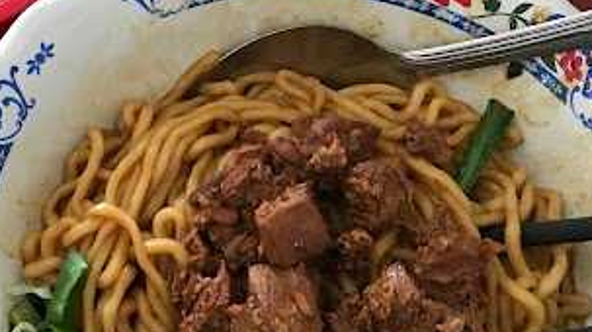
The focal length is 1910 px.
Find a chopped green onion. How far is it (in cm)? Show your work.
Location: (483, 143)
Edges: (462, 188), (503, 106)
Size in pixels = sqrt((503 - 462)^2 + (188 - 106)^2) = 92 px
Actual size ≈ 2.4 cm
Distance = focal length * actual size / size in pixels = 1910 * 2.4 / 92 = 49.8 cm
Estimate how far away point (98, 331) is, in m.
0.488
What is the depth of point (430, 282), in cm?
48.1
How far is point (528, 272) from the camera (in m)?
0.498
